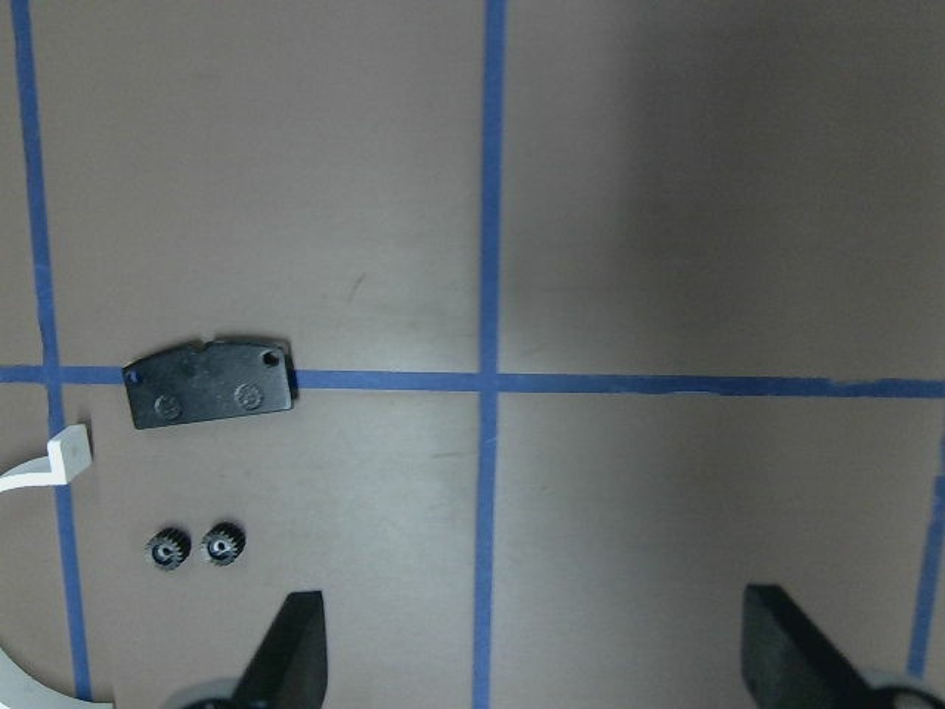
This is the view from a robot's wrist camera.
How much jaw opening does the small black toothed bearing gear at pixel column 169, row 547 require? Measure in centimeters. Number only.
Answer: 2.3
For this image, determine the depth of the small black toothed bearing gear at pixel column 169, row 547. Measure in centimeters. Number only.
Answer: 38.1
